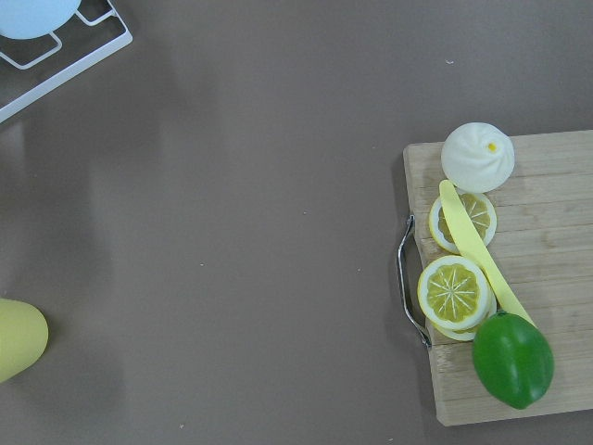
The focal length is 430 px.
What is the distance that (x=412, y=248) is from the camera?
0.38 metres

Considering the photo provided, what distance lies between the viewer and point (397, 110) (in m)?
0.40

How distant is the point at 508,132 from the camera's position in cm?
40.2

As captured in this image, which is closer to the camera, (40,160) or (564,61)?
(40,160)

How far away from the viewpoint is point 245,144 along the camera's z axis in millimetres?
390

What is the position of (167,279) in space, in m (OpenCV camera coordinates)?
(-0.111, 0.047, 0.369)

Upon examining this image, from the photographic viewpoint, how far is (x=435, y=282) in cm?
34.6

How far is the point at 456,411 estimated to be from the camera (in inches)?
13.66

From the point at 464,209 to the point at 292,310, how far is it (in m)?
0.17

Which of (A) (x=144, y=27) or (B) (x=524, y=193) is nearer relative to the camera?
(B) (x=524, y=193)

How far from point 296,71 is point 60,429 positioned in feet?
1.21

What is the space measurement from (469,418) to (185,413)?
230mm

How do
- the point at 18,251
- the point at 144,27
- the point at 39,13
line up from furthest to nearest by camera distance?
the point at 144,27
the point at 18,251
the point at 39,13

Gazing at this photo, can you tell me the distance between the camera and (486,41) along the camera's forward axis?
415 mm

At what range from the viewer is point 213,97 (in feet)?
1.30

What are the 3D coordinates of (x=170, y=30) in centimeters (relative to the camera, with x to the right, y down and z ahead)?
(-12.0, -18.4, 40.6)

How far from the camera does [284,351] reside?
36.2 centimetres

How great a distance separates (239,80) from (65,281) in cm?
23.4

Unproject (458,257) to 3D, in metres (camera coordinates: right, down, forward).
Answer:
(0.131, 0.026, 0.350)

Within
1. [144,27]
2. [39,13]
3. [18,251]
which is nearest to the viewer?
[39,13]

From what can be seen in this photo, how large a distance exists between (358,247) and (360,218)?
0.087 feet

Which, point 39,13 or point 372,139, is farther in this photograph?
point 372,139

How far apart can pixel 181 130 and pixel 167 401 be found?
9.20 inches
